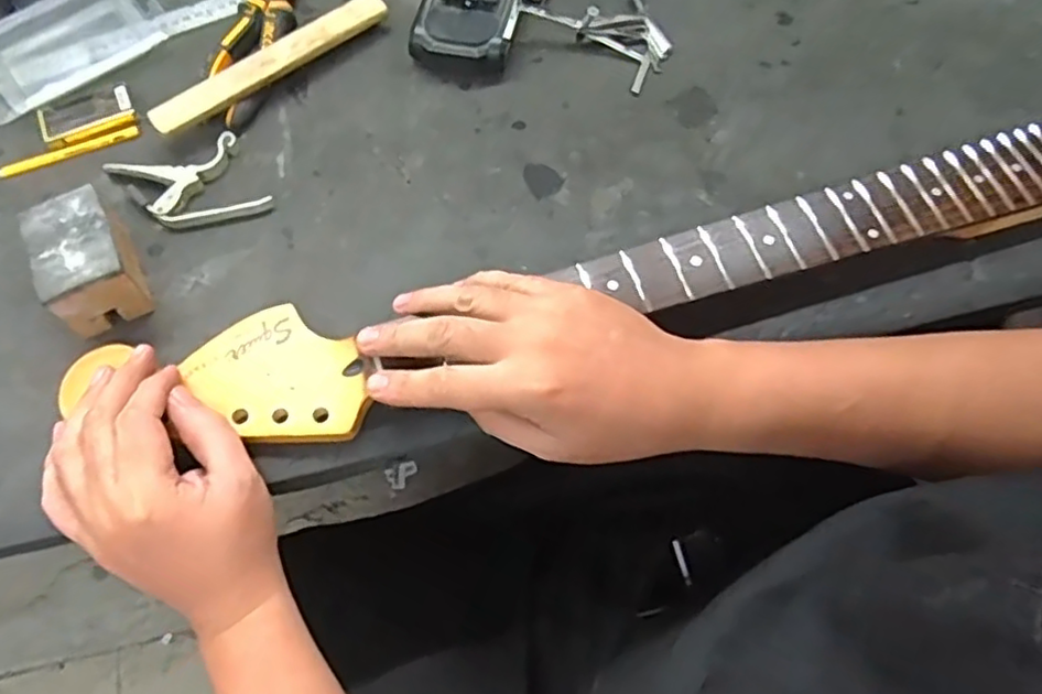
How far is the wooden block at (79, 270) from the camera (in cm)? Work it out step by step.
Endpoints: (48, 198), (107, 333)
Real span ≈ 9.4 cm
Apparent span = √((107 - 48)² + (333 - 198)²) = 147 px
Focal length ≈ 720 px
Depth = focal length × real span / apparent span = 720 × 9.4 / 147 = 46.0 cm
